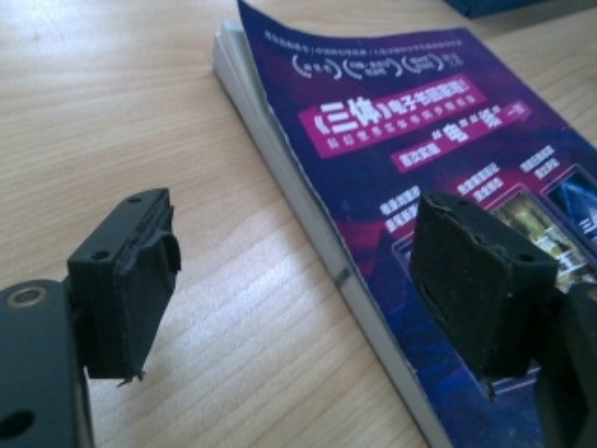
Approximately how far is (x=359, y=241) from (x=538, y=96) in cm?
18.2

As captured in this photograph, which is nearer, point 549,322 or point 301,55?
point 549,322

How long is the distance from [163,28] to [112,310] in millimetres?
190

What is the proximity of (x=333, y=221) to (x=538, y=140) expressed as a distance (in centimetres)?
14.7

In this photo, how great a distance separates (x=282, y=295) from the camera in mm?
145

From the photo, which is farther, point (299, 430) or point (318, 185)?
point (318, 185)

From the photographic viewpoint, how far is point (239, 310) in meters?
0.138

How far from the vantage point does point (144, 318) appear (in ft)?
0.260

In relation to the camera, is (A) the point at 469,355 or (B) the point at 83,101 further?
(B) the point at 83,101

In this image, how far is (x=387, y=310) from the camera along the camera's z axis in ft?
0.452

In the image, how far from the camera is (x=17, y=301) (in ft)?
0.219

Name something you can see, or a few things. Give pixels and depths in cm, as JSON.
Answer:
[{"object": "magazine", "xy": [454, 168], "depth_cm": 19.4}]

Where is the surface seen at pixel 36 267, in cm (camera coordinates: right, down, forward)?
(-8.7, 1.4, 12.7)

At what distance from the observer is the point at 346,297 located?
0.149 m

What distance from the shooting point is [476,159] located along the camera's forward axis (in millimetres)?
203

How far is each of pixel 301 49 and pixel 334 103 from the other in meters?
0.037

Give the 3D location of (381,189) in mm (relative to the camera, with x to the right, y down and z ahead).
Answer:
(34, -14, 170)

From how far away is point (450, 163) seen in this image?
0.642 feet
